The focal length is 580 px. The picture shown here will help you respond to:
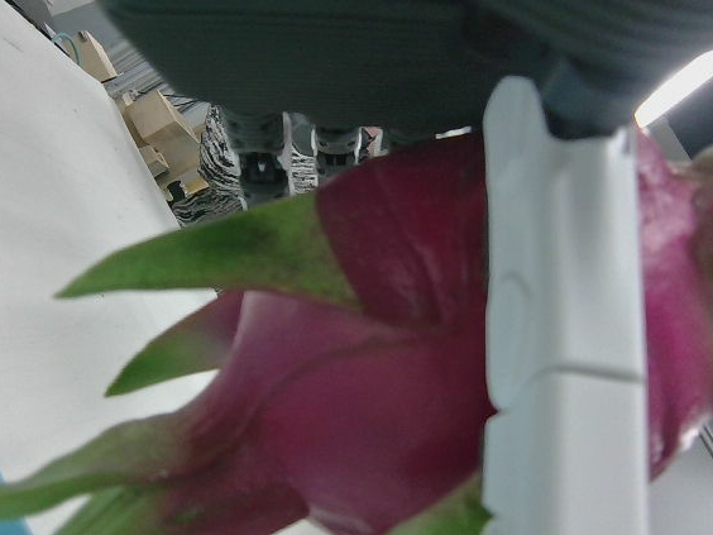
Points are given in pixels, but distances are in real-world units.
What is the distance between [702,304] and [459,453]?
0.046m

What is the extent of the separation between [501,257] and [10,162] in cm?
70.0

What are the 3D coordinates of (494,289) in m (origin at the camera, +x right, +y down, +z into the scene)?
(0.019, 0.003, 0.082)

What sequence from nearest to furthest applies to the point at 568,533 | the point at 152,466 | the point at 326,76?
1. the point at 568,533
2. the point at 326,76
3. the point at 152,466

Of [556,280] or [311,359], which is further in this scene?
[311,359]

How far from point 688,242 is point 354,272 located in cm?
5.5

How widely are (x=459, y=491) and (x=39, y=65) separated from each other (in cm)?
107.5

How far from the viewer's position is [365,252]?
9.9 centimetres

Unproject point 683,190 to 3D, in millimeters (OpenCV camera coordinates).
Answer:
(56, -13, 102)

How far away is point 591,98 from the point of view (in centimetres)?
7.3

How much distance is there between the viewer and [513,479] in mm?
73

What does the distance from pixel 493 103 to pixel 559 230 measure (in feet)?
0.079

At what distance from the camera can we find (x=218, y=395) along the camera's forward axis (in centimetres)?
11.7

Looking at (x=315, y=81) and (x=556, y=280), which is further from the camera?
(x=315, y=81)

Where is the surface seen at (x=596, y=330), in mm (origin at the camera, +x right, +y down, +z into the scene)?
(28, 8, 70)

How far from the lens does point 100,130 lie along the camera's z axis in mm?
1102

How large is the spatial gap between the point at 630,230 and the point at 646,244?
0.86 inches

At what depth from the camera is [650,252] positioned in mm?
93

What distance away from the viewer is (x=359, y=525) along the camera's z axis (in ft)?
0.349

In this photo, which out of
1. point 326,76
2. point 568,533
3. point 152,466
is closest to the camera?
point 568,533

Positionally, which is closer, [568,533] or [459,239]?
[568,533]

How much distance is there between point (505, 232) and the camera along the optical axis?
81 millimetres

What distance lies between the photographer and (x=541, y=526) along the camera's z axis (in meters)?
0.067
